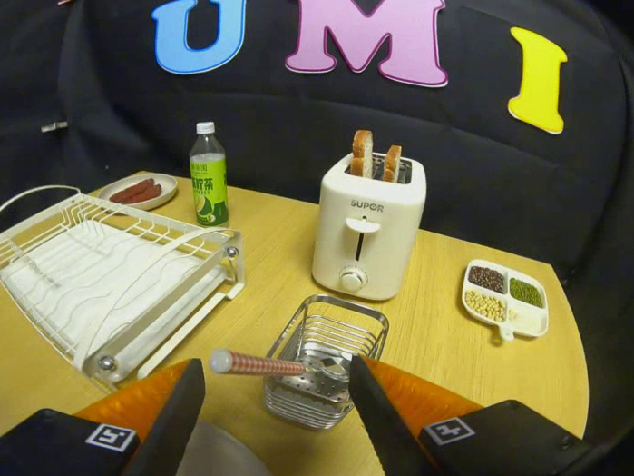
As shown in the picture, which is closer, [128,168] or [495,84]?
[495,84]

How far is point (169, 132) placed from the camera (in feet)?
2.37

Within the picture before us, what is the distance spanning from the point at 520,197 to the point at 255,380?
0.69 metres

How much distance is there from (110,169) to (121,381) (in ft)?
3.25

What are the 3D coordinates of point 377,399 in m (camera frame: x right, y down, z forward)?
(0.028, 0.076, 0.105)

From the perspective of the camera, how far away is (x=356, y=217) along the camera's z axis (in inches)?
12.64

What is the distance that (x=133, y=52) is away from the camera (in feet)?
1.92

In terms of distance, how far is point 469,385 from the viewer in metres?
0.26

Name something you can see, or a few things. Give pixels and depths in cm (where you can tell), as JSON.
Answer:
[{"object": "small wire basket", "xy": [325, 360]}, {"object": "spoon", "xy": [270, 363]}, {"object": "white toaster", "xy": [365, 233], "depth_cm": 32.4}, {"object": "white wire dish rack", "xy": [107, 279]}, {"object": "round wooden table", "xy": [461, 360], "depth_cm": 28.9}, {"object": "green drink bottle", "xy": [209, 178], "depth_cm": 44.6}]

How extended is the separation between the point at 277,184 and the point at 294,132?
0.522 ft

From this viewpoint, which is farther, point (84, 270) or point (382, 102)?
point (382, 102)

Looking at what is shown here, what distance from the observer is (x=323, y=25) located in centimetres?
47.7

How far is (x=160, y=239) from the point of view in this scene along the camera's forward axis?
0.44m

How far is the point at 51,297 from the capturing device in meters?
0.29

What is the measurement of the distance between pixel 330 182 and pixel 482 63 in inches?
20.19

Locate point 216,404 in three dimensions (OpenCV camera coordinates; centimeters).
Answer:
(-8.9, 18.1, 22.7)

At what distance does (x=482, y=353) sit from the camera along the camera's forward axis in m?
0.30
